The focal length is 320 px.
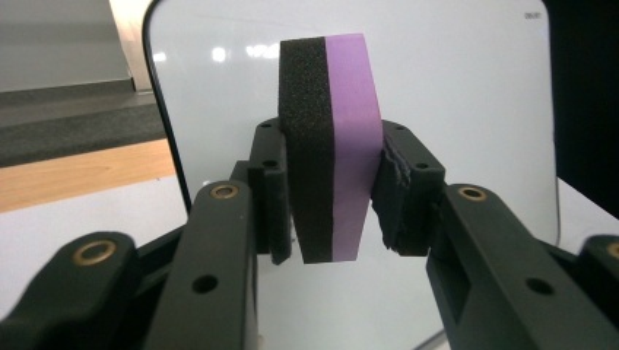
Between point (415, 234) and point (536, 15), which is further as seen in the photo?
point (536, 15)

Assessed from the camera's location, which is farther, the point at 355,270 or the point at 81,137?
the point at 81,137

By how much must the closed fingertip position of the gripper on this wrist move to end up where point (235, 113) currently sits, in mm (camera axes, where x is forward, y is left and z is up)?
(81, 49, 33)

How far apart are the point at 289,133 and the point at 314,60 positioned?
0.097ft

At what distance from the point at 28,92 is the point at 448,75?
1811mm

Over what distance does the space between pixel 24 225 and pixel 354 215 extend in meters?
0.377

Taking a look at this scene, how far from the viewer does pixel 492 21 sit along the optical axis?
293 mm

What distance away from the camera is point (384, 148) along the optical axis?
0.343 ft

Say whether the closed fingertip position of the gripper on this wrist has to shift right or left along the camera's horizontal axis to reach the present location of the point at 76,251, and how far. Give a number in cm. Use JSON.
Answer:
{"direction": "left", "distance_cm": 5.0}

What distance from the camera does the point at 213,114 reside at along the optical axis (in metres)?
0.183

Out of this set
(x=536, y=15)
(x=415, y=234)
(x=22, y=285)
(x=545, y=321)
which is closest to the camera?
(x=545, y=321)

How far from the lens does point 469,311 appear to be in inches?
2.66

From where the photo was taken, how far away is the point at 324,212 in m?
0.132

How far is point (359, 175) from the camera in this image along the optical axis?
113 millimetres

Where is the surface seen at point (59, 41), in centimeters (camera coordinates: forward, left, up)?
(131.5, 104.8, 56.0)

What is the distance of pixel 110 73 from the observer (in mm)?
1499

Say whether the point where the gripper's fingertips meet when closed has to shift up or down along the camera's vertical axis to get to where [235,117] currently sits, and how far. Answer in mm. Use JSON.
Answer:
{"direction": "up", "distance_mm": 30}

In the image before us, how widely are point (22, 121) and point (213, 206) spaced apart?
171.4 centimetres

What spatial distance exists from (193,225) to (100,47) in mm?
1730

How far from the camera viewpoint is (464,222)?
0.236 ft

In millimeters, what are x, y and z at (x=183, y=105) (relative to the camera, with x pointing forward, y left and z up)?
(175, 70, 39)

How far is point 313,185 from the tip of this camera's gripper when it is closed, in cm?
1.3

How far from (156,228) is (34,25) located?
1.438 metres

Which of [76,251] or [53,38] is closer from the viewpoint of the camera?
[76,251]

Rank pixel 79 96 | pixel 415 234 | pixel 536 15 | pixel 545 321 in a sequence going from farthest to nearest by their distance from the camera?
1. pixel 79 96
2. pixel 536 15
3. pixel 415 234
4. pixel 545 321

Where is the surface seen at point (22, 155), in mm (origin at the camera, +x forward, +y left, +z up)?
(1193, 1090, 76)

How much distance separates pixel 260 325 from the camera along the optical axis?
0.205m
